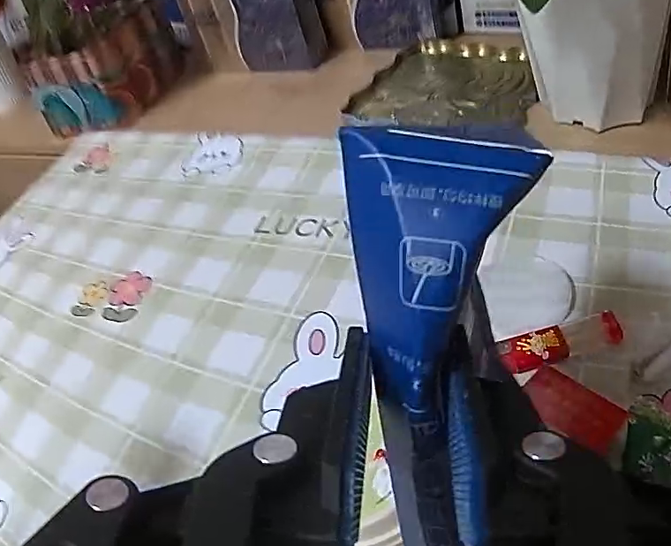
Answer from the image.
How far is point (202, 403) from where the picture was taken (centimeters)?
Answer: Approximately 34.8 cm
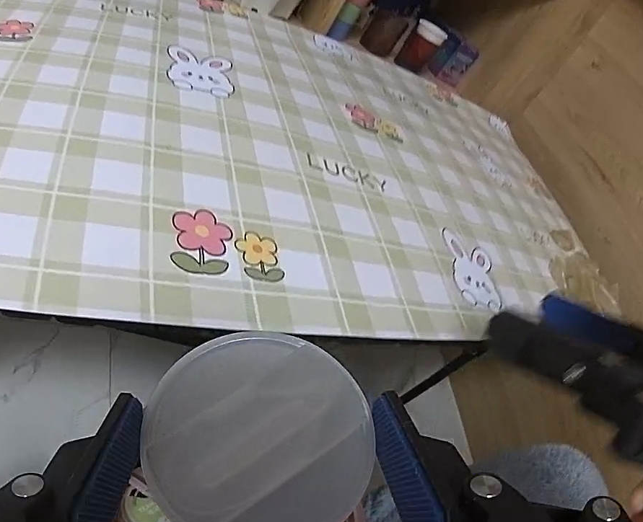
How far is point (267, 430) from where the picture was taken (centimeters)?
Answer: Approximately 11.5 cm
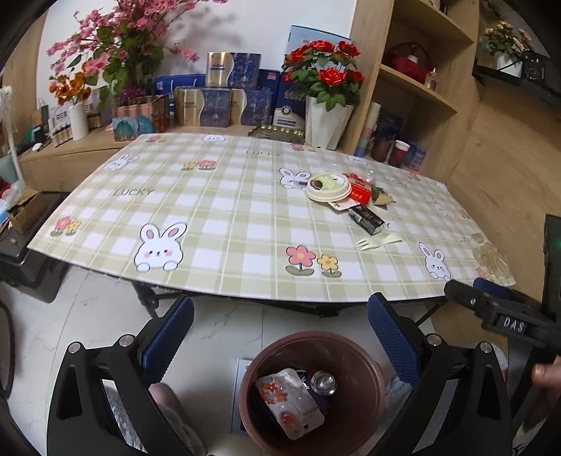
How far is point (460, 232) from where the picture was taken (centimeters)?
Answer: Approximately 46.1 cm
